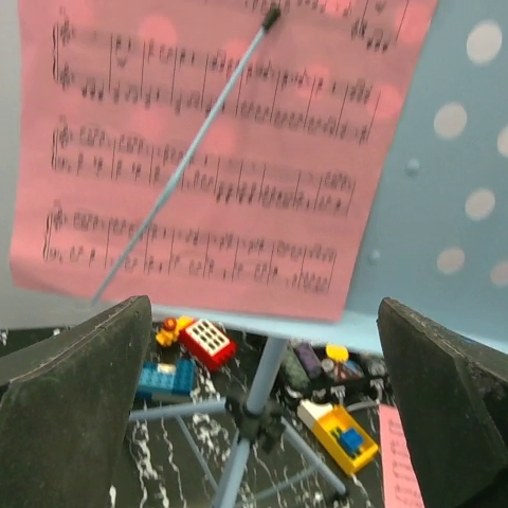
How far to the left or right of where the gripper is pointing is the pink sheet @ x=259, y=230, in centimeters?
Left by 0.4 cm.
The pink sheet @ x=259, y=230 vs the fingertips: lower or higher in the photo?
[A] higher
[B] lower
A
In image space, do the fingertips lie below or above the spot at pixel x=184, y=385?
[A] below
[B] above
B
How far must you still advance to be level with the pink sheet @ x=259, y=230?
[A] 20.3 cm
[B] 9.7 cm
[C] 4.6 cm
B
